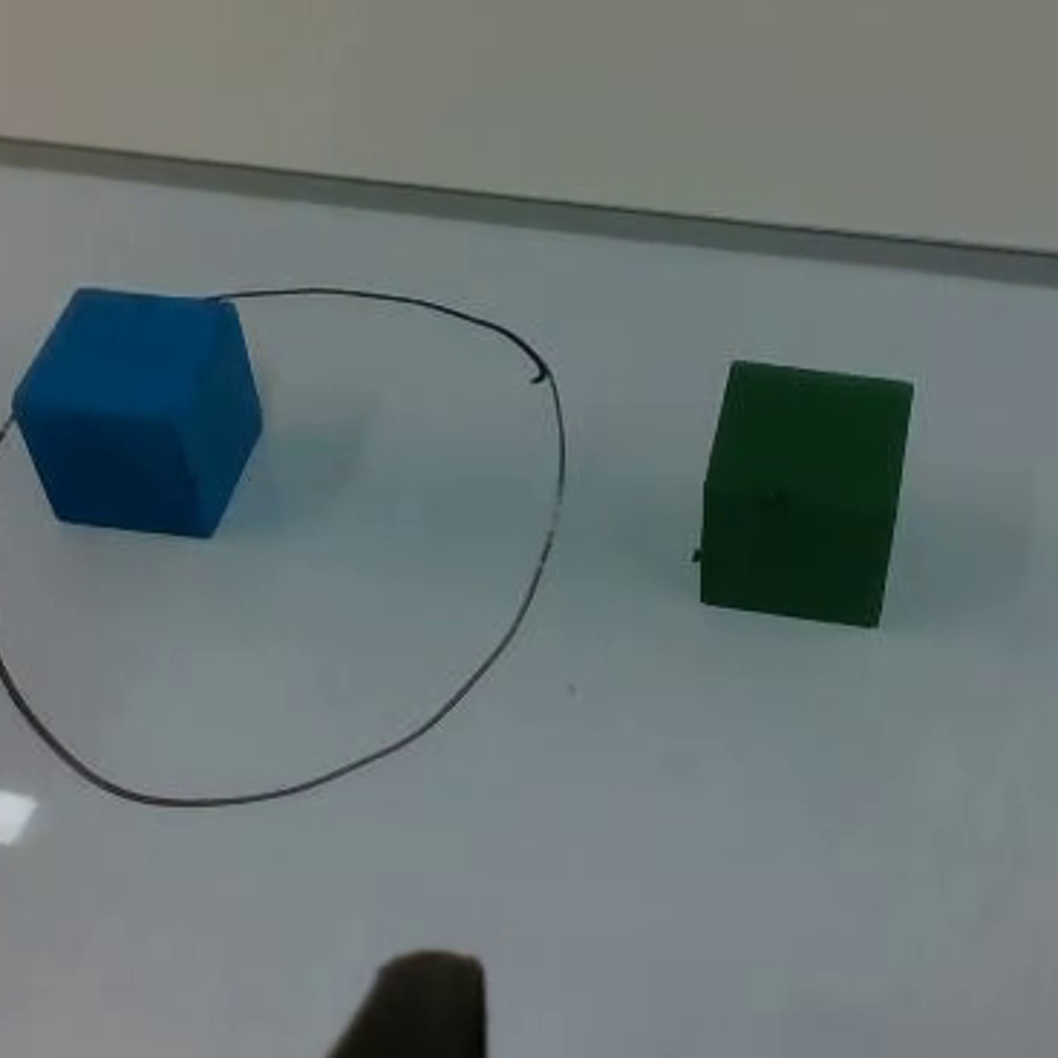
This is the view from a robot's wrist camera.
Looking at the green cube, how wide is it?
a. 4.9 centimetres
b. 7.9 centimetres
a.
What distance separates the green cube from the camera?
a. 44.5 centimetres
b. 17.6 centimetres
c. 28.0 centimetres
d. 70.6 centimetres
a.
